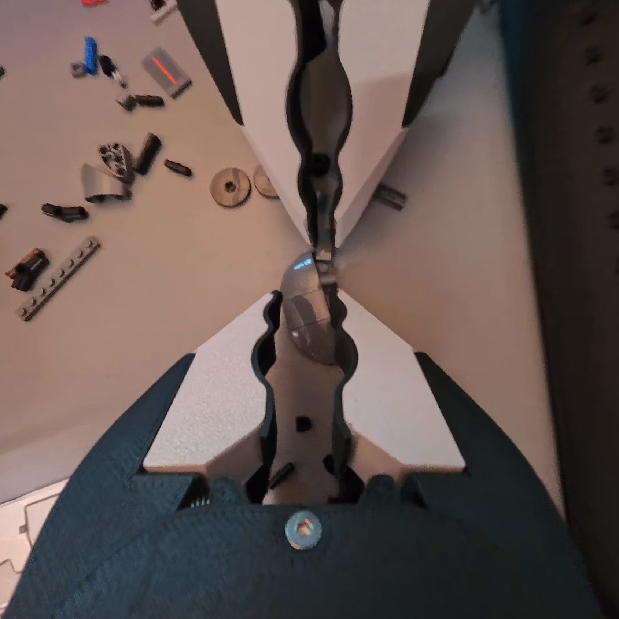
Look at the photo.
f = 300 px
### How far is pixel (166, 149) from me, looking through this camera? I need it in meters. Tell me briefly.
In this image, the depth of pixel (166, 149) is roughly 0.189 m.

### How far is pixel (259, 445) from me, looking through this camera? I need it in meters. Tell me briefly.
In this image, the depth of pixel (259, 445) is roughly 0.068 m.

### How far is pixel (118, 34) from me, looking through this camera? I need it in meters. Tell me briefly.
In this image, the depth of pixel (118, 34) is roughly 0.202 m.

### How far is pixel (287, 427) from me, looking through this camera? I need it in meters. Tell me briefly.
In this image, the depth of pixel (287, 427) is roughly 0.160 m.

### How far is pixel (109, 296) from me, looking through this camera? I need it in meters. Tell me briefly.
In this image, the depth of pixel (109, 296) is roughly 0.177 m.

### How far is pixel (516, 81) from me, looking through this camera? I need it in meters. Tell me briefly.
In this image, the depth of pixel (516, 81) is roughly 0.175 m.

